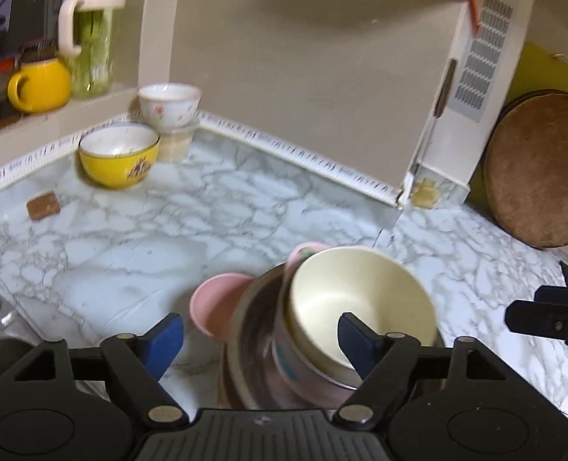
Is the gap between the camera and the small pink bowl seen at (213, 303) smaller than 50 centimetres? Yes.
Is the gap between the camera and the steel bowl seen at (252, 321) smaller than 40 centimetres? Yes.
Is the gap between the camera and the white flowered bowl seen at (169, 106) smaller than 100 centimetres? Yes.
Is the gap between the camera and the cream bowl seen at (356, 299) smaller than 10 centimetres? No.
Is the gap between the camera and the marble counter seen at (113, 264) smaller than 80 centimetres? Yes.
